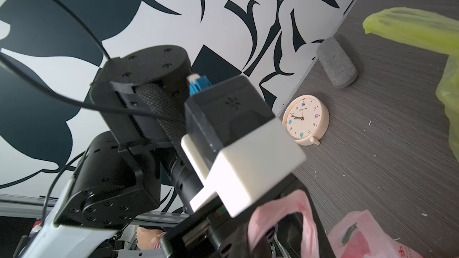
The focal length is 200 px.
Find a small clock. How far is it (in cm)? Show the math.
Position in the image: (305, 116)
Opposite edges: (285, 109), (326, 130)
Size in the image = √((326 - 285)² + (130 - 109)²) = 46 px
Actual size ≈ 13.0 cm
Distance = focal length × actual size / size in the image = 200 × 13.0 / 46 = 56.5 cm
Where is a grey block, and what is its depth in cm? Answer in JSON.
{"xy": [339, 68], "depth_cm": 49.3}
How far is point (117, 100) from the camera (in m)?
0.14
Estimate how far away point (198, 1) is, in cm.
46.4
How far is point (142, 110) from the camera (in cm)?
13.9
